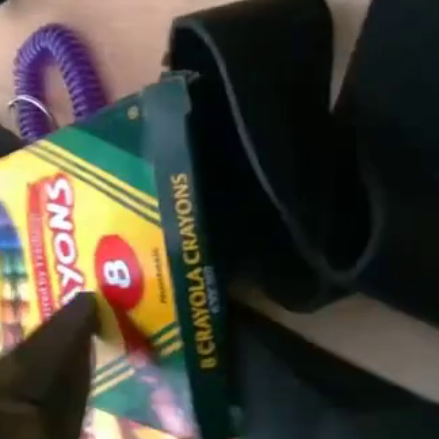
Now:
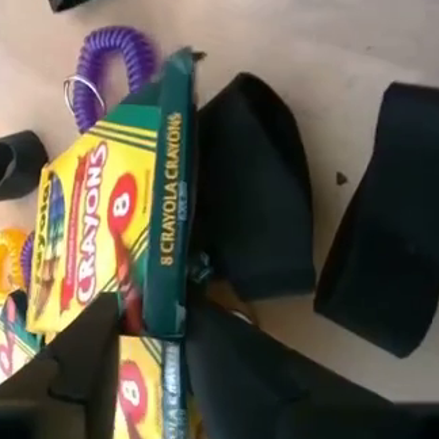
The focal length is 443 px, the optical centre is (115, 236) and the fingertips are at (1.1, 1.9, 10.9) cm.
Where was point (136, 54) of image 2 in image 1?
[69, 59]
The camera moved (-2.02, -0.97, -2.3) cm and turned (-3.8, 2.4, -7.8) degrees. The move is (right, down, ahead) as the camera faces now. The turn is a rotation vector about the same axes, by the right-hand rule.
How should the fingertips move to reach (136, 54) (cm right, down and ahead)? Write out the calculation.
Same point in image 1: (69, 59)
Lens distortion: small
Without the rotation = (69, 59) rotated by (3.8, -2.4, 7.8) degrees = (76, 17)
Disparity in x = 76 - 136 = -60 px
Pixels from centre = 76 - 115 = -39 px
Depth = (focal length * move right - pixels from centre * move ahead) / disparity = (443 * (-2.02) - (-39) * (-2.3)) / (-60) = (-894.86 - 89.7) / (-60) = -984.56 / (-60) = 16.4 cm
Right of the camera = (x - centre x) * depth / focal length = (136 - 115) * 16.4 / 443 = 0.8 cm
Down from the camera = (y - centre y) * depth / focal length = (54 - 236) * 16.4 / 443 = -6.7 cm
Offset = (right, down, depth) - fingertips = (0.8, -6.7, 16.4) - (1.1, 1.9, 10.9) = (-0.3, -8.6, 5.5) cm
Would the fingertips close on that exact spot? no
